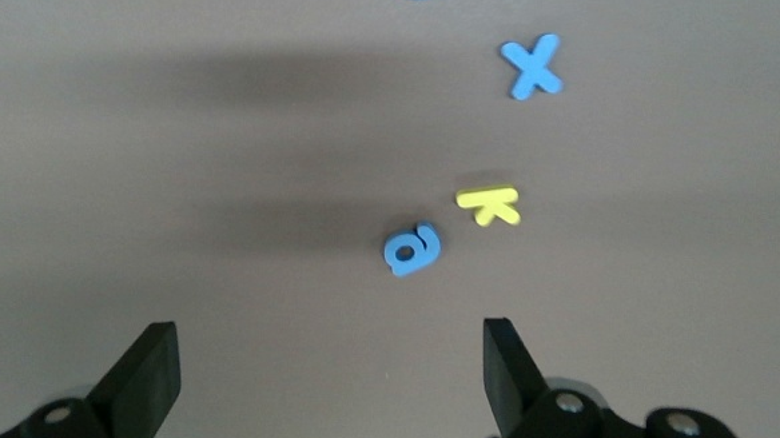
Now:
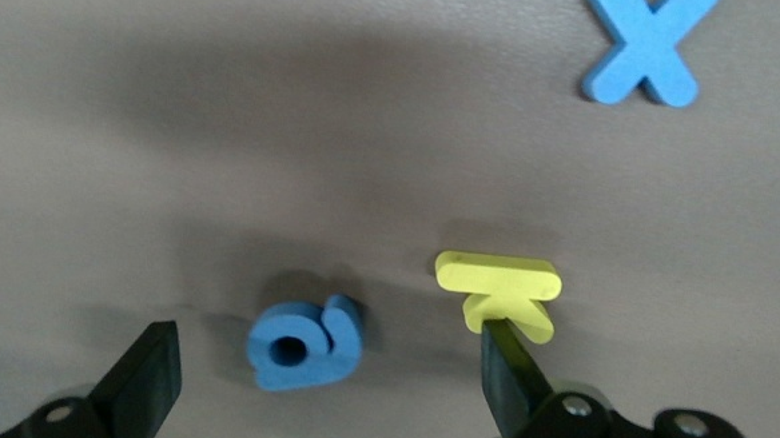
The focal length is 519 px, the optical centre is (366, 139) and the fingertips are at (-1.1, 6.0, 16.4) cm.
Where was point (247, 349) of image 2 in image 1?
[385, 257]
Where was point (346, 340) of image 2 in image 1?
[431, 241]
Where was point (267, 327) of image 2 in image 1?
[392, 243]
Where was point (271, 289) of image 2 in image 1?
[389, 225]
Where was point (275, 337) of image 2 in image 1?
[397, 247]
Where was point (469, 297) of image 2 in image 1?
[476, 209]
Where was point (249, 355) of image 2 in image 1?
[386, 260]
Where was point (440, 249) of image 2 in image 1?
[456, 188]
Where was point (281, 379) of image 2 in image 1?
[404, 268]
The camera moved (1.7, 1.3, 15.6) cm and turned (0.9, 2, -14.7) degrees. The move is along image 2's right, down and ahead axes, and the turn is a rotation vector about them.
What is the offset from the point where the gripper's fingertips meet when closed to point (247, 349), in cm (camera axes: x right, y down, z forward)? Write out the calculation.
In image 1: (385, 257)
Lens distortion: small
With the camera's turn undone = (385, 257) rotated by (-0.9, -2, 14.7) degrees = (335, 264)
Disparity in x = 335 − 247 = 88 px
Pixels from centre = 335 − 366 = -31 px
Depth = (focal length × move right − pixels from centre × move ahead) ÷ disparity = (519 × 1.7 − (-31) × 15.6) ÷ 88 = (882.3 − (-483.6)) ÷ 88 = 1365.9 ÷ 88 = 15.5 cm
Right of the camera = (x − centre x) × depth ÷ focal length = (247 − 366) × 15.5 ÷ 519 = -3.6 cm
Down from the camera = (y − centre y) × depth ÷ focal length = (349 − 139) × 15.5 ÷ 519 = 6.3 cm
From the fingertips = (right, down, depth) − fingertips = (-3.6, 6.3, 15.5) − (-1.1, 6.0, 16.4) = (-2.5, 0.3, -0.9) cm
Between the fingers? maybe
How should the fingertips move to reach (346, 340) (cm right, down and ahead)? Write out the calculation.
In image 1: (431, 241)
Lens distortion: small
With the camera's turn undone = (431, 241) rotated by (-0.9, -2, 14.7) degrees = (384, 260)
Disparity in y = 260 − 340 = -80 px
Pixels from centre = 260 − 139 = 121 px
Depth = (focal length × move down − pixels from centre × move ahead) ÷ disparity = (519 × 1.3 − 121 × 15.6) ÷ (-80) = (674.7 − 1887.6) ÷ (-80) = -1212.9 ÷ (-80) = 15.2 cm
Right of the camera = (x − centre x) × depth ÷ focal length = (346 − 366) × 15.2 ÷ 519 = -0.6 cm
Down from the camera = (y − centre y) × depth ÷ focal length = (340 − 139) × 15.2 ÷ 519 = 5.9 cm
From the fingertips = (right, down, depth) − fingertips = (-0.6, 5.9, 15.2) − (-1.1, 6.0, 16.4) = (0.5, -0.1, -1.2) cm
Between the fingers? yes
